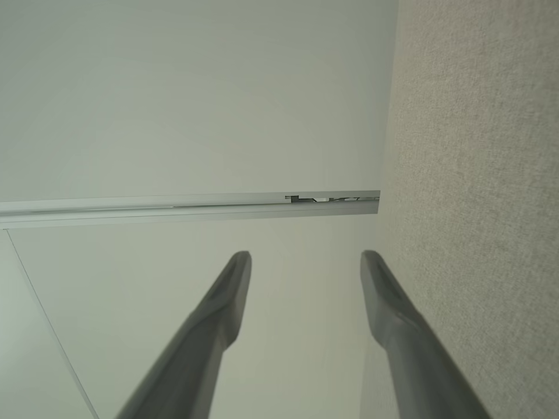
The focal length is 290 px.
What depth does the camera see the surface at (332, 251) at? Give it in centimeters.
The depth is 74.0 centimeters.
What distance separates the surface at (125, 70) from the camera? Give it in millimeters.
The surface at (125, 70) sits about 655 millimeters away.
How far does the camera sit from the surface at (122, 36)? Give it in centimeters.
The depth is 63.5 centimeters.
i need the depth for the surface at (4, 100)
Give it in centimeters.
It's about 64.4 centimeters away.
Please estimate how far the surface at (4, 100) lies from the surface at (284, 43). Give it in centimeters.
Somewhere around 60.4 centimeters.
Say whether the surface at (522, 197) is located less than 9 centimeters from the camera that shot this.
Nope
